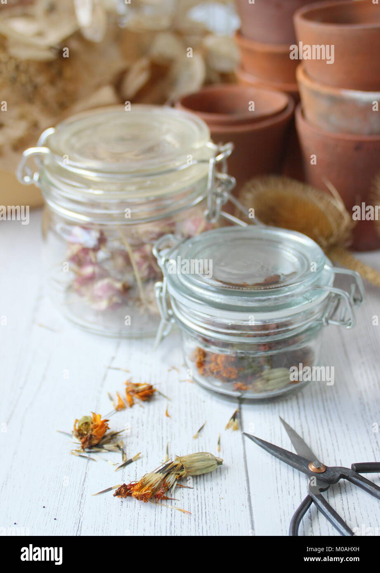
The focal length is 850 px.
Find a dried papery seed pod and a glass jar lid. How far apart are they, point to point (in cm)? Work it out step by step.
Dried papery seed pod: at (168, 477), depth ≈ 37.4 cm
Glass jar lid: at (128, 139), depth ≈ 46.5 cm
Difference across the image ≈ 16.6 cm
Depth difference = 46.5 − 37.4 = 9.1 cm
Straight-line distance = √(difference across the image² + depth difference²) = √(16.6² + 9.1²) = 18.9 cm
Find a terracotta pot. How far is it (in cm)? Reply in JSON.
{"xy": [254, 143], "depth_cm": 51.3}
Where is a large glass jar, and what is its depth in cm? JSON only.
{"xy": [121, 208], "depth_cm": 43.7}
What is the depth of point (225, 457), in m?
0.386
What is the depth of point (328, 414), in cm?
40.7
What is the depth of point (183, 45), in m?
0.599
